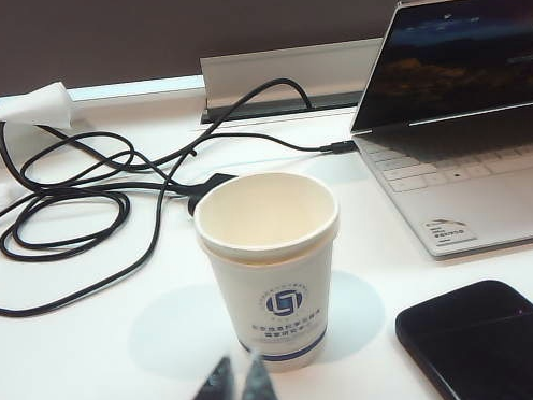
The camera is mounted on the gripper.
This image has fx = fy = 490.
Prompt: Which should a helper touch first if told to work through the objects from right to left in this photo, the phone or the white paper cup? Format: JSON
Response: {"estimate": "the phone"}

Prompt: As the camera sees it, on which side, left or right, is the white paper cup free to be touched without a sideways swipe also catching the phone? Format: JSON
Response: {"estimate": "left"}

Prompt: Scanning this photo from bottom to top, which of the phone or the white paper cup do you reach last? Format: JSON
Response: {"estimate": "the white paper cup"}

